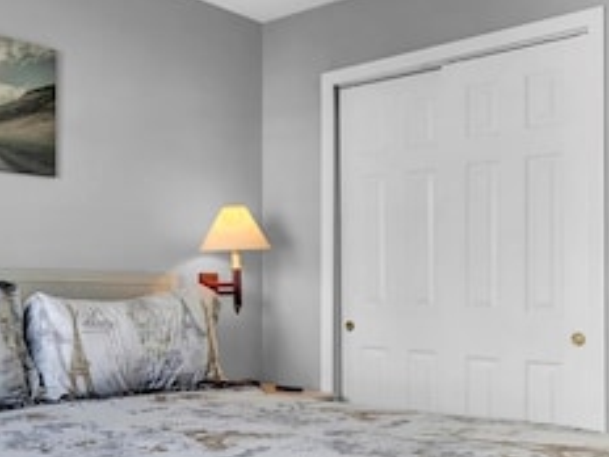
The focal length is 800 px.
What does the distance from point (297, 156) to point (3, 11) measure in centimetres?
156

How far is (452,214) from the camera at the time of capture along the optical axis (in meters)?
3.54

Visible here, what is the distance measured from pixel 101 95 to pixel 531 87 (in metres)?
1.74

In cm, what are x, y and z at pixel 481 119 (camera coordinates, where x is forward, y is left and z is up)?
(346, -73, 45)

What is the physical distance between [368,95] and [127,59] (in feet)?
3.73

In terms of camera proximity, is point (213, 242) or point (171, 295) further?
point (213, 242)

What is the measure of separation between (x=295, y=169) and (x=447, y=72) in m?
0.88

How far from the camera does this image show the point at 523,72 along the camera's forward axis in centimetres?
335

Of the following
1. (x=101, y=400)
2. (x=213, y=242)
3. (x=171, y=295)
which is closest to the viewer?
(x=101, y=400)

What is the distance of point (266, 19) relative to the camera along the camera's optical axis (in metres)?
4.14

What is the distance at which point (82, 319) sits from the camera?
2474 millimetres

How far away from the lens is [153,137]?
11.6 ft

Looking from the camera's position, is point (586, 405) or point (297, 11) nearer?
point (586, 405)

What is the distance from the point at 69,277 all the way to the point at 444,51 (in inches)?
72.8

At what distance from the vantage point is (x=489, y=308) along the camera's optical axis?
3400 millimetres

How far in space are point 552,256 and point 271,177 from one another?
148 cm

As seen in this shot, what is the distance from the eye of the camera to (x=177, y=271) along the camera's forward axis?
356 cm

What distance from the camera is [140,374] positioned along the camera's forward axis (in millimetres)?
2523

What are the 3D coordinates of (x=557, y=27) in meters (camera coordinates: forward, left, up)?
(3.23, -0.96, 0.76)

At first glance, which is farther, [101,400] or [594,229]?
[594,229]

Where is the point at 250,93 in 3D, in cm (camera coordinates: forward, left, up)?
(407, 28, 67)

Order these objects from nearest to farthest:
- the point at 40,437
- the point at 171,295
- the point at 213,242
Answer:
the point at 40,437 → the point at 171,295 → the point at 213,242

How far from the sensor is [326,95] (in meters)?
3.93
